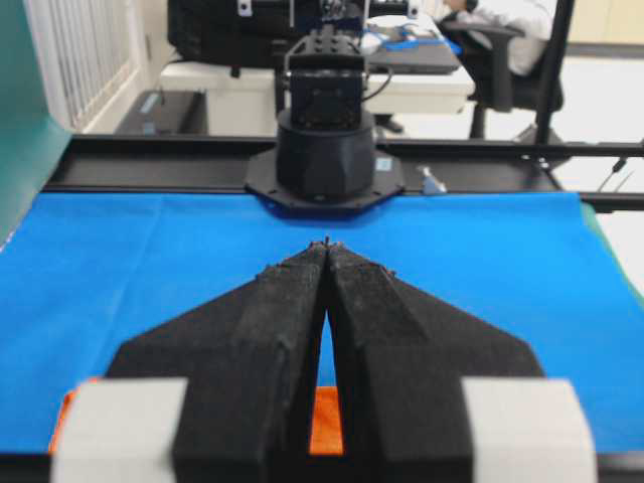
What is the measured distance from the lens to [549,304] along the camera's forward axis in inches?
24.88

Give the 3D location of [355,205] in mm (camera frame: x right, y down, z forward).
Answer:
(55, -39, 784)

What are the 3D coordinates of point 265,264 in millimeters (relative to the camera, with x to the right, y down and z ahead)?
(-50, 29, 701)

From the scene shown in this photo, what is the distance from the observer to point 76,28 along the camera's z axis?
126.0cm

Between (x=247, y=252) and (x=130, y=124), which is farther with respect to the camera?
(x=130, y=124)

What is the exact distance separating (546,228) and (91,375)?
1.742 ft

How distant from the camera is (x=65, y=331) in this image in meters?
0.603

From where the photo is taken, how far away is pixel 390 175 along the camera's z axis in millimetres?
857

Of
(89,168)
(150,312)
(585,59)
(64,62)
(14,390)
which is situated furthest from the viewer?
(585,59)

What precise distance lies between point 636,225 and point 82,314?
25.14 inches

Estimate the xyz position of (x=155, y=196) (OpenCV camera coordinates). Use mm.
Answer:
(-204, -54, 843)

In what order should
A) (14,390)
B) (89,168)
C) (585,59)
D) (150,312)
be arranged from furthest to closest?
(585,59), (89,168), (150,312), (14,390)

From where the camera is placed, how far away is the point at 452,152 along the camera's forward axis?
0.953 meters

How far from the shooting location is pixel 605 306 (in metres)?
0.630

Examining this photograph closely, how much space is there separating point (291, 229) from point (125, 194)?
242 millimetres

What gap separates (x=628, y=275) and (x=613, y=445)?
9.95 inches

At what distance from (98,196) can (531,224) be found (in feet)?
1.813

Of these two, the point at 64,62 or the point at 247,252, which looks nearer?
the point at 247,252

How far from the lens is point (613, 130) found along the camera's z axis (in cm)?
308.5

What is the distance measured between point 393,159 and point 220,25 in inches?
29.36

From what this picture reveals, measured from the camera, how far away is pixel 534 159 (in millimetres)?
940

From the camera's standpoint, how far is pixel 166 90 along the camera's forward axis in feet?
4.999

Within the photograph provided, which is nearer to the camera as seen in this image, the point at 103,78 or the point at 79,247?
the point at 79,247
